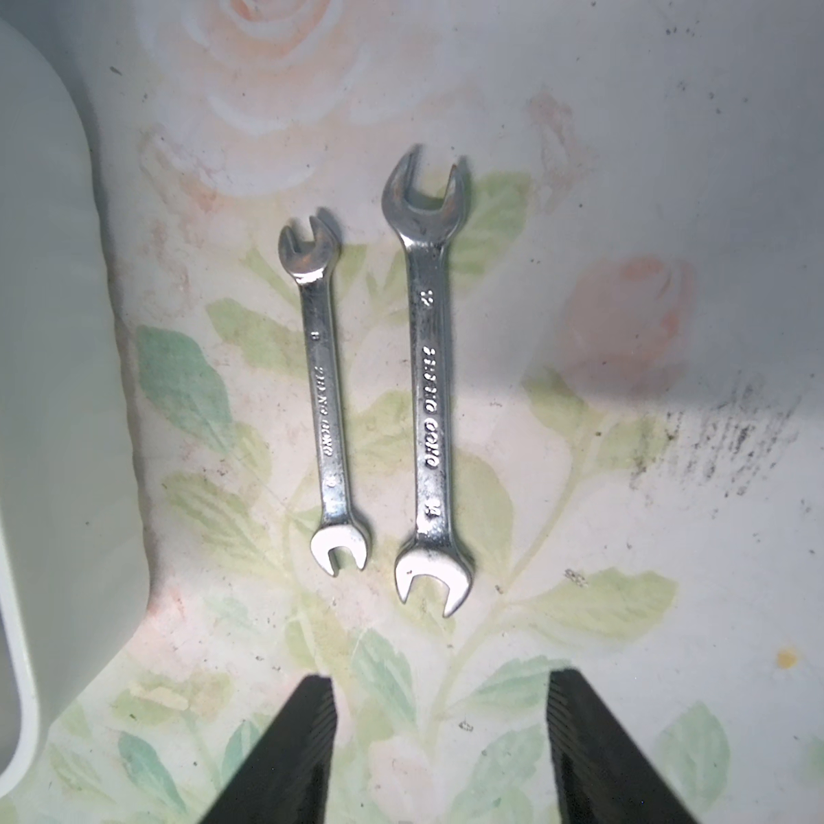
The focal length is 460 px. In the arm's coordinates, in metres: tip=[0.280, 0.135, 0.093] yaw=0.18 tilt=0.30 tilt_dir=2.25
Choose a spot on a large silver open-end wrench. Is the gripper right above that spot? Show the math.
Large silver open-end wrench: at (433, 556)
Going straight down, the gripper lands at: (459, 518)
Error right in the image ≈ -0.008 m
Error up in the image ≈ -0.013 m
Image right, in the arm's axes = (cos(yaw), sin(yaw)) = (cos(0.18), sin(0.18)) = (0.984, 0.179)
Image up, in the arm's axes = (-sin(yaw), cos(yaw)) = (-0.179, 0.984)
Move = error right · image right + error up · image up = -0.008 · (0.984, 0.179) + (-0.013) · (-0.179, 0.984) = (-0.006, -0.014) m
Goal = tip + move = (0.280, 0.135) + (-0.006, -0.014) = (0.274, 0.121) m
Length of the move = √((-0.006)² + (-0.014)²) = 0.015 m
Lined up (within 0.02 m)? 0.015 < 0.02, so yes
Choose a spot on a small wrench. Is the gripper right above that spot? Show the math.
Small wrench: at (310, 264)
Going straight down, the gripper lands at: (459, 518)
Error right in the image ≈ -0.052 m
Error up in the image ≈ 0.086 m
Image right, in the arm's axes = (cos(yaw), sin(yaw)) = (cos(0.18), sin(0.18)) = (0.984, 0.179)
Image up, in the arm's axes = (-sin(yaw), cos(yaw)) = (-0.179, 0.984)
Move = error right · image right + error up · image up = -0.052 · (0.984, 0.179) + 0.086 · (-0.179, 0.984) = (-0.067, 0.075) m
Goal = tip + move = (0.280, 0.135) + (-0.067, 0.075) = (0.213, 0.210) m
Length of the move = √((-0.067)² + 0.075²) = 0.101 m
Lined up (within 0.02 m)? 0.101 ≥ 0.02, so no
